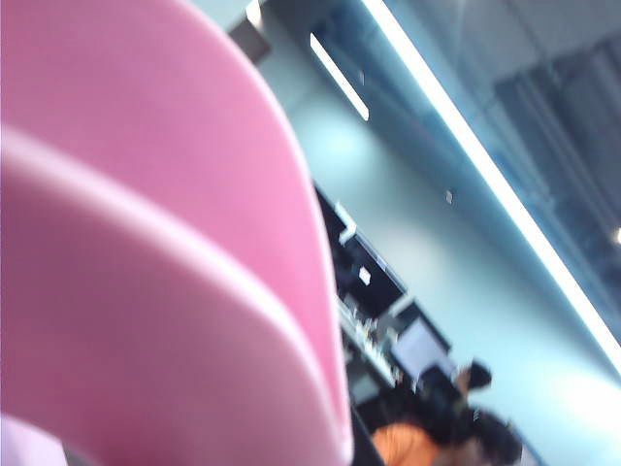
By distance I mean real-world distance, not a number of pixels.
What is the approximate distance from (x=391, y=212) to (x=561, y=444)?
239.6 cm

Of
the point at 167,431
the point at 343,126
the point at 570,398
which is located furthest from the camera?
the point at 343,126

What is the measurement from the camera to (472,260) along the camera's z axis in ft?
13.09

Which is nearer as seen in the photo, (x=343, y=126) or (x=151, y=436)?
(x=151, y=436)

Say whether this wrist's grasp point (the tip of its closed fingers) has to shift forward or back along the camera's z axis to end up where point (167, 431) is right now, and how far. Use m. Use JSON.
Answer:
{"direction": "back", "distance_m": 0.023}

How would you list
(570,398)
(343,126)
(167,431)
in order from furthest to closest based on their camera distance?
(343,126)
(570,398)
(167,431)

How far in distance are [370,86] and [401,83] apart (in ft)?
1.03

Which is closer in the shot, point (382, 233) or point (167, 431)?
point (167, 431)

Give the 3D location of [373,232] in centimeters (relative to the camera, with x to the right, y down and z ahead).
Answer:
(54.2, 0.8, 418.4)

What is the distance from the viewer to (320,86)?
4.49m

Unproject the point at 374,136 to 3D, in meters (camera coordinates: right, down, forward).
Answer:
(0.569, -0.934, 4.330)

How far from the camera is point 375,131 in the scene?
433.2 cm

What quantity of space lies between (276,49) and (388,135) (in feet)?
4.97

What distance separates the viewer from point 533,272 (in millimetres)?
3899

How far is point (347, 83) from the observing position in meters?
4.34

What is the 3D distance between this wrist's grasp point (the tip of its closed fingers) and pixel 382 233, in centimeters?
412.0

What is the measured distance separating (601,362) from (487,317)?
95.4 cm

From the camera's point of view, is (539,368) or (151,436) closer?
(151,436)

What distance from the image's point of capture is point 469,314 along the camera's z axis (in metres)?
3.90

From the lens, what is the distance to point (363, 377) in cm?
331.6

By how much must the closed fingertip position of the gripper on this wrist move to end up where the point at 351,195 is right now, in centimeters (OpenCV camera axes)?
(35.7, -38.8, 419.4)

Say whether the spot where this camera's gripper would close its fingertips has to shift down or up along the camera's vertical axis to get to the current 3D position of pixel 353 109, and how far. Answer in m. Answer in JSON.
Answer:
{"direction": "up", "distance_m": 1.257}

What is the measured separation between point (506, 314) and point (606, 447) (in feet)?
4.24

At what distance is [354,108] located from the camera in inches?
173.19

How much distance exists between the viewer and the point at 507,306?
12.696 feet

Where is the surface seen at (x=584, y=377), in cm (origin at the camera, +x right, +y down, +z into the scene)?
(223.4, 121.1, 368.4)

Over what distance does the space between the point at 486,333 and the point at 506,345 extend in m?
0.18
